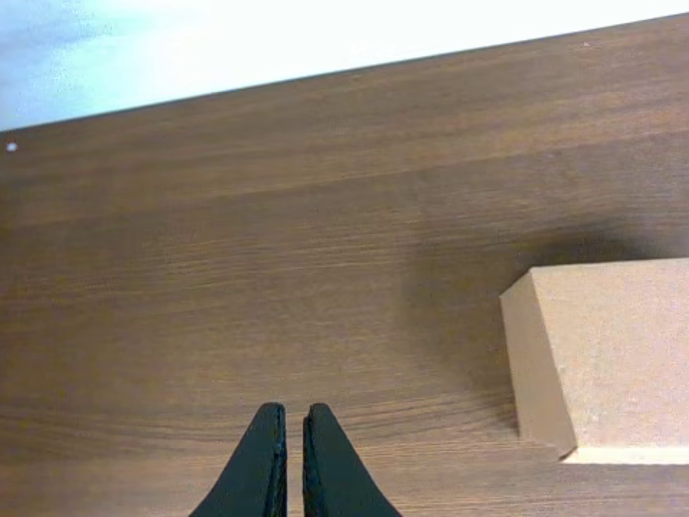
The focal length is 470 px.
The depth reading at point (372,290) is 490 millimetres.
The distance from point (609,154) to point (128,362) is 560 millimetres.
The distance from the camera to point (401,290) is 488 millimetres.
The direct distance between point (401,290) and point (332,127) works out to 212 millimetres.
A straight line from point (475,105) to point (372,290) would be 248 millimetres long.
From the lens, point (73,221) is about 542 millimetres away.
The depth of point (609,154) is 516 millimetres.
